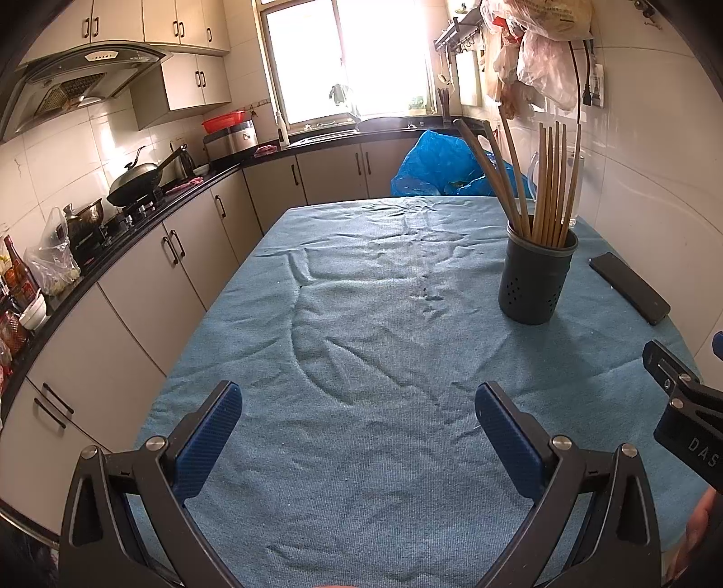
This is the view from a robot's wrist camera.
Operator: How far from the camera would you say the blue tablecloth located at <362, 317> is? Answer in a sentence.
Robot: From the viewpoint of this photo, the blue tablecloth located at <362, 317> is 0.320 m away.
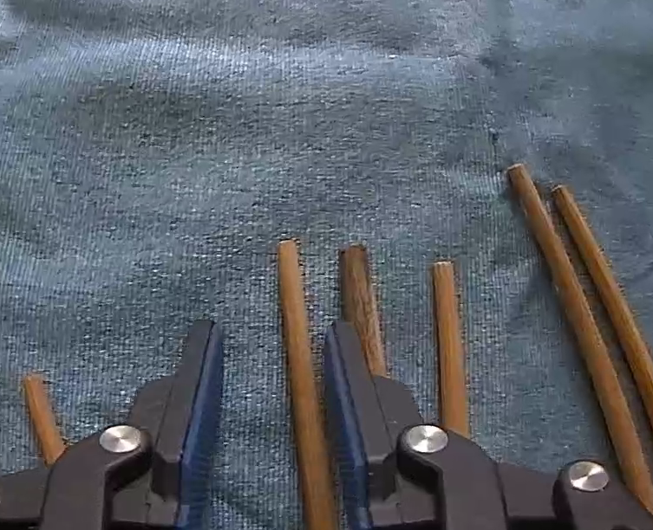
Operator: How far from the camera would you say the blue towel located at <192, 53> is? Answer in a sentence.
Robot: From the viewpoint of this photo, the blue towel located at <192, 53> is 0.146 m away.
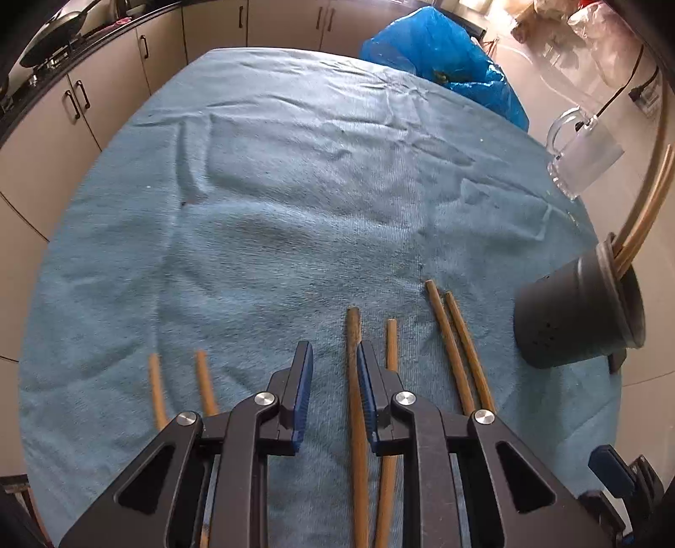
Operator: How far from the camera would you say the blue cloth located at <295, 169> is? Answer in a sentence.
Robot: From the viewpoint of this photo, the blue cloth located at <295, 169> is 0.179 m away.
